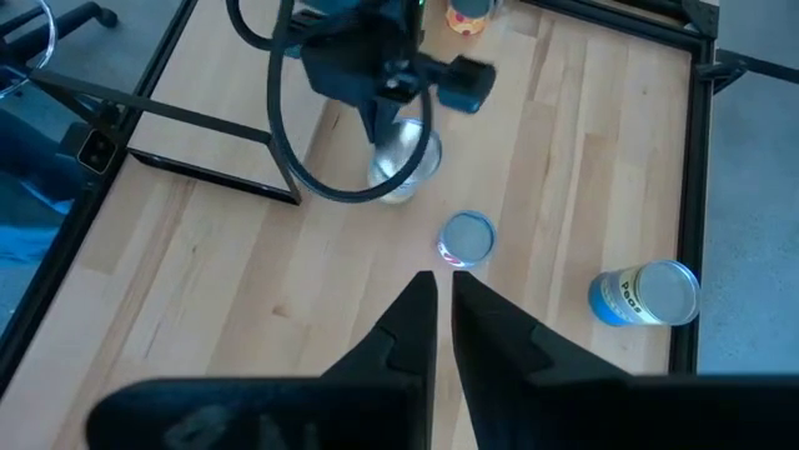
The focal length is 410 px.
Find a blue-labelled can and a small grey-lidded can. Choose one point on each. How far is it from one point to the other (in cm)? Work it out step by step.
Blue-labelled can: at (644, 294), depth ≈ 41.6 cm
Small grey-lidded can: at (467, 236), depth ≈ 48.8 cm
Difference across the image ≈ 18.1 cm
Depth difference = 48.8 - 41.6 = 7.2 cm
Distance = √(difference across the image² + depth difference²) = √(18.1² + 7.2²) = 19.5 cm
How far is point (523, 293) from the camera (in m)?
0.501
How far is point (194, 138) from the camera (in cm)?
46.6
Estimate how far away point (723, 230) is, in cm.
149.1
